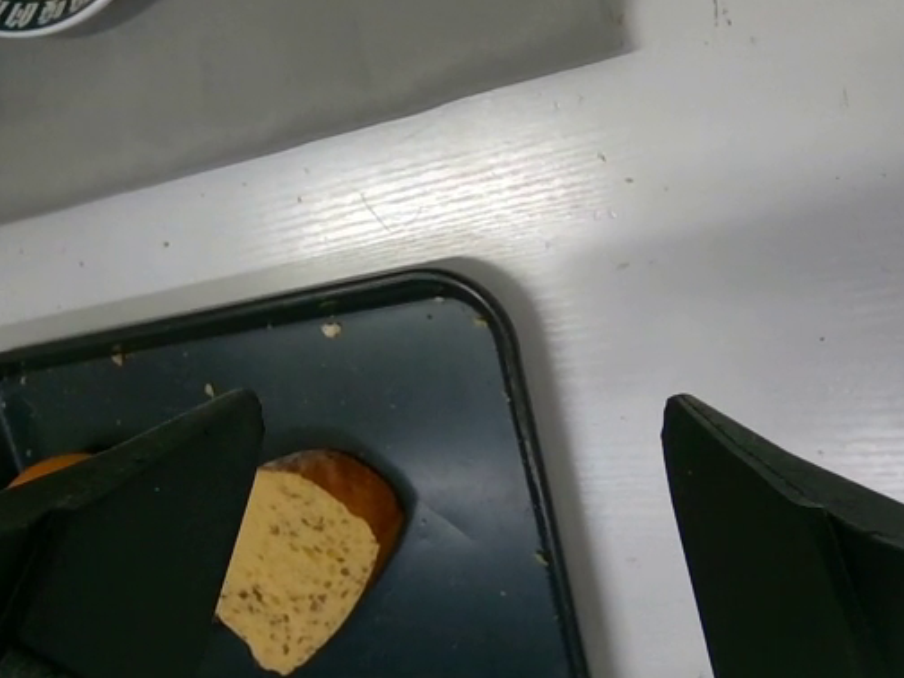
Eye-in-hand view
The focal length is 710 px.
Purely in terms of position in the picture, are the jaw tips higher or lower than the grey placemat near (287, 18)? lower
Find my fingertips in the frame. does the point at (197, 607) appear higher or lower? lower
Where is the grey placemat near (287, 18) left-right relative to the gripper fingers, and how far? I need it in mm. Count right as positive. -78
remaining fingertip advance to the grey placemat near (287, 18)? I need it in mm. 200
